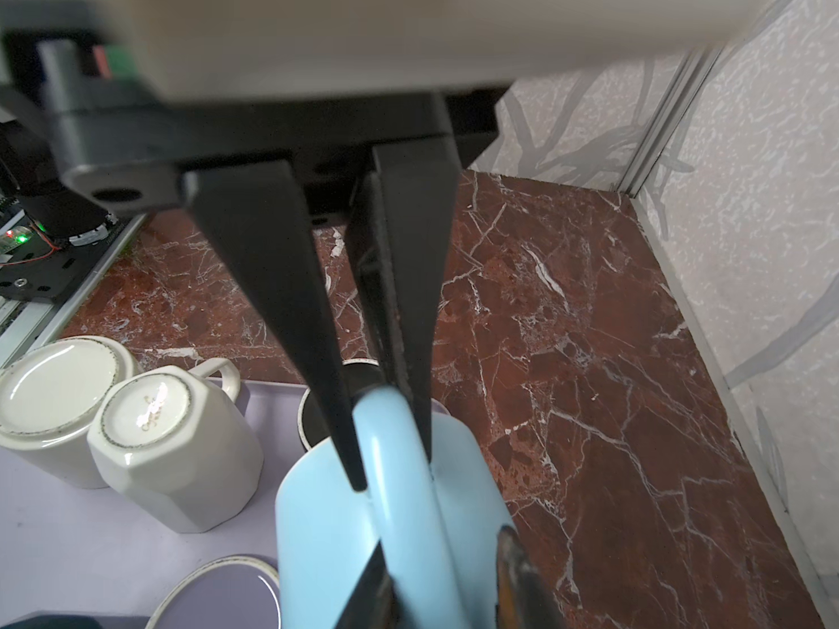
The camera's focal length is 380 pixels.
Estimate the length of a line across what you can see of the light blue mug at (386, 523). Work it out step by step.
Real span ~ 7.1 cm
Edge pixels: (276, 523), (512, 523)
Apparent span = 512 - 276 = 236 px
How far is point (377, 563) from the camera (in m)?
0.079
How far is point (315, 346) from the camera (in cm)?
8.6
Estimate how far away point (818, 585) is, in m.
0.356
